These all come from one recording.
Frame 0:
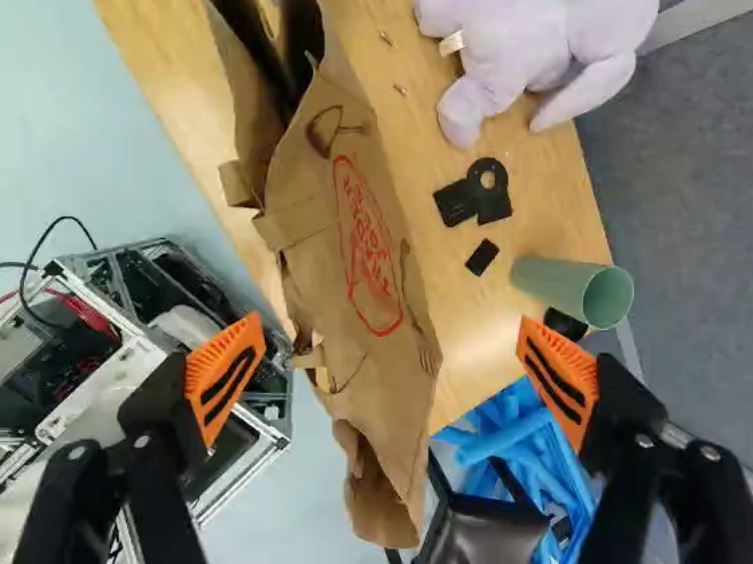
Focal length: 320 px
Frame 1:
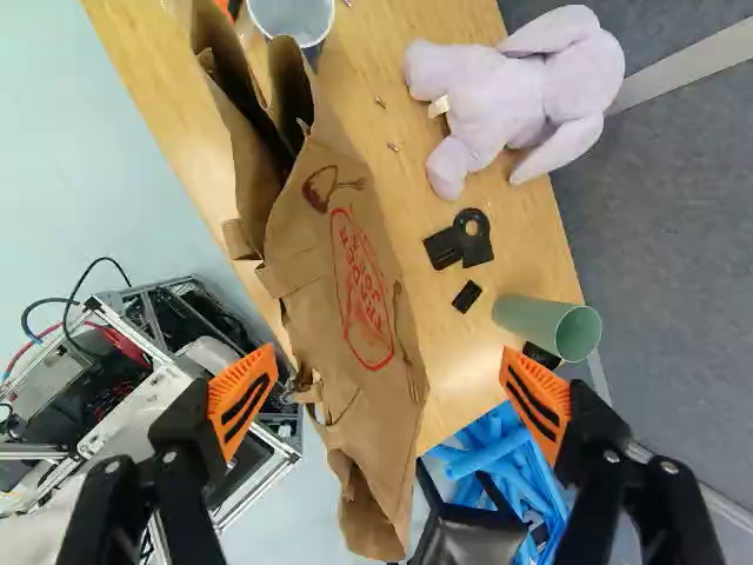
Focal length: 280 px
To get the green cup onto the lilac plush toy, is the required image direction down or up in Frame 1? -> Up.
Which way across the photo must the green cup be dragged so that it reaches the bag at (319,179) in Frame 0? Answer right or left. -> Left.
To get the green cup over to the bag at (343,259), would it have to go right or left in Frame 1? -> Left.
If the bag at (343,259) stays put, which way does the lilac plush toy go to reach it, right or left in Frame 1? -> Left.
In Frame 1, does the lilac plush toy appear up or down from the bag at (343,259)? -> Up.
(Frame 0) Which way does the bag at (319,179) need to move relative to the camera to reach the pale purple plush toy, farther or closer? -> Farther.
